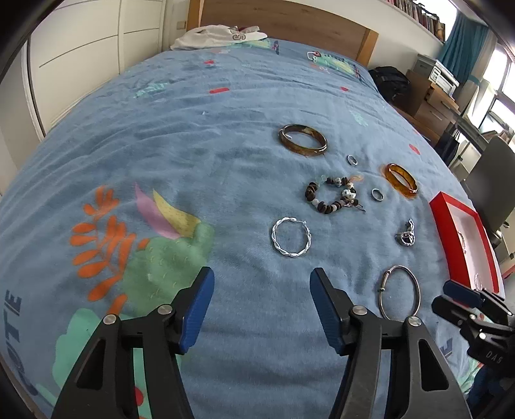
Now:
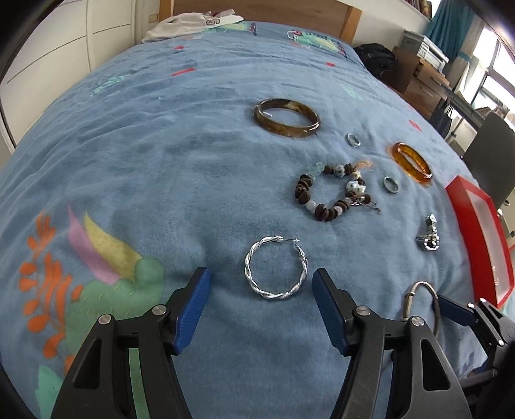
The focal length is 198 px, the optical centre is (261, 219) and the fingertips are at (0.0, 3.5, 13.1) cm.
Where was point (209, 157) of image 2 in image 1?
[249, 164]
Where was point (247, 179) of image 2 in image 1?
[273, 181]
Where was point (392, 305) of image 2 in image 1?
[370, 276]
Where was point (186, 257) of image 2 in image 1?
[233, 224]
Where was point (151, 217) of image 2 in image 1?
[210, 198]
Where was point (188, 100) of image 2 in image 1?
[228, 118]
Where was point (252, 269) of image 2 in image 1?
[276, 235]
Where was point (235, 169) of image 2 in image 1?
[266, 174]
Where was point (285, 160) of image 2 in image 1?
[300, 172]
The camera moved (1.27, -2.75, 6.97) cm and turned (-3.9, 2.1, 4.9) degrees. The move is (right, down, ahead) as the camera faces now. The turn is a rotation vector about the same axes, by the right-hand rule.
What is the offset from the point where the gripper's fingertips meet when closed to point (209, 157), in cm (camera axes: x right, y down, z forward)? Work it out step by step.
Same point in image 1: (249, 164)
Lens distortion: too large to triangulate
Estimated depth ≈ 15.2 cm
Right of the camera ≈ -4.2 cm
Down from the camera ≈ -5.1 cm
Offset = (right, down, depth) − fingertips = (-4.2, -5.1, 15.2) − (0.0, 3.5, 13.1) = (-4.2, -8.6, 2.1) cm
Would closing now pinch that exact spot? no
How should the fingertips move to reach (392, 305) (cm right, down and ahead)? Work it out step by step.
Same point in image 1: (370, 276)
Lens distortion: too large to triangulate
Estimated depth ≈ 11.4 cm
Right of the camera ≈ 9.8 cm
Down from the camera ≈ 6.4 cm
Offset = (right, down, depth) − fingertips = (9.8, 6.4, 11.4) − (0.0, 3.5, 13.1) = (9.8, 2.9, -1.7) cm
Would closing now pinch that exact spot? no
